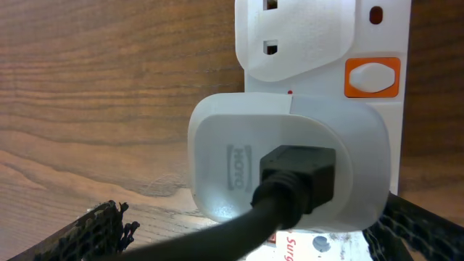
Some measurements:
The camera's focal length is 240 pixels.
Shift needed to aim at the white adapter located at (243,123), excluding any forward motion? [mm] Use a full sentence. In the plane at right angles to the fingers, the tool must move to align with the white adapter located at (243,123) by 5 mm to the right and 41 mm up.
